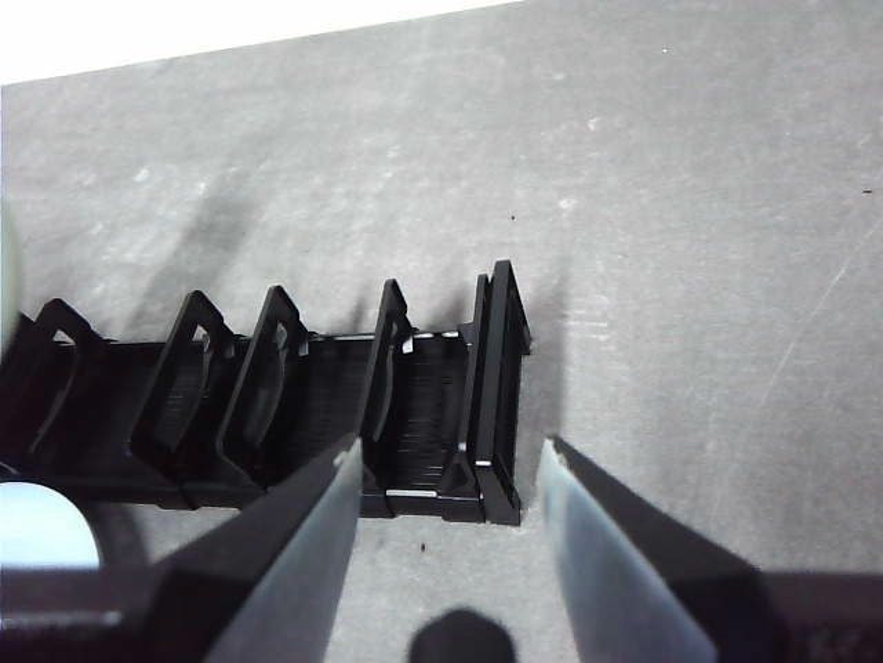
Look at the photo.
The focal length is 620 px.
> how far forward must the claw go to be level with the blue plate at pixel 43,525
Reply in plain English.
The fingertips would come level with the blue plate at pixel 43,525 after a forward move of 8.4 in.
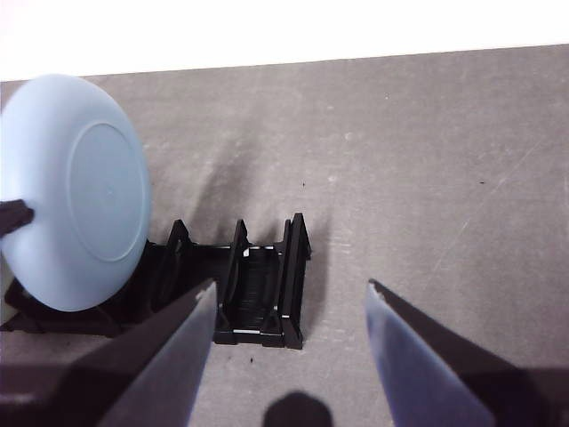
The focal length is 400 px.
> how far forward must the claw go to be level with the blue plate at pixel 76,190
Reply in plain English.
The fingertips would come level with the blue plate at pixel 76,190 after a forward move of 7.4 in.
